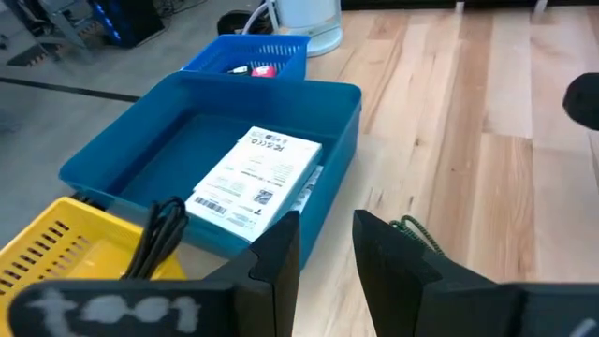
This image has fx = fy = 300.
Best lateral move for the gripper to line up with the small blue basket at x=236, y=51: left.
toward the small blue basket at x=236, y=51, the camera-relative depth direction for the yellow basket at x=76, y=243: farther
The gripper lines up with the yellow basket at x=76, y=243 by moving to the left.
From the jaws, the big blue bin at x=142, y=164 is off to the left as seen in the photo.
